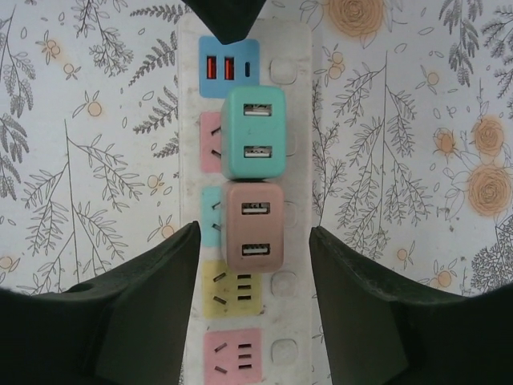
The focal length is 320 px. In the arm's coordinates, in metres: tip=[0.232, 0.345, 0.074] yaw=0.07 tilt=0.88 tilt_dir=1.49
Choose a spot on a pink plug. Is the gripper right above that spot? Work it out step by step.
Pink plug: at (254, 225)
Going straight down, the gripper lands at: (254, 231)
Error right in the picture: about -0.003 m
Error up in the picture: about 0.004 m
Picture right, in the arm's axes = (cos(yaw), sin(yaw)) = (cos(0.07), sin(0.07)) = (0.998, 0.070)
Picture up, in the arm's axes = (-sin(yaw), cos(yaw)) = (-0.070, 0.998)
Move = error right * picture right + error up * picture up = -0.003 * (0.998, 0.070) + 0.004 * (-0.070, 0.998) = (-0.003, 0.004) m
Target = tip + move = (0.232, 0.345) + (-0.003, 0.004) = (0.229, 0.349) m
Length of the move = sqrt((-0.003)^2 + 0.004^2) = 0.005 m
Lined up (within 0.02 m)? 0.005 < 0.02, so yes
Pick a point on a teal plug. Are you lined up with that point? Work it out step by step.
Teal plug: at (256, 132)
Going straight down, the gripper lands at: (254, 231)
Error right in the picture: about -0.002 m
Error up in the picture: about 0.044 m
Picture right, in the arm's axes = (cos(yaw), sin(yaw)) = (cos(0.07), sin(0.07)) = (0.998, 0.070)
Picture up, in the arm's axes = (-sin(yaw), cos(yaw)) = (-0.070, 0.998)
Move = error right * picture right + error up * picture up = -0.002 * (0.998, 0.070) + 0.044 * (-0.070, 0.998) = (-0.005, 0.044) m
Target = tip + move = (0.232, 0.345) + (-0.005, 0.044) = (0.227, 0.389) m
Length of the move = sqrt((-0.005)^2 + 0.044^2) = 0.044 m
Lined up (within 0.02 m)? 0.044 >= 0.02, so no
